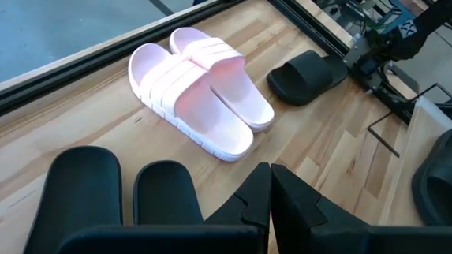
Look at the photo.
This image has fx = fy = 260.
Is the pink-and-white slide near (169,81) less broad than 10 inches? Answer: Yes.
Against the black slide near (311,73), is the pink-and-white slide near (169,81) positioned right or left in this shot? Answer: Left.
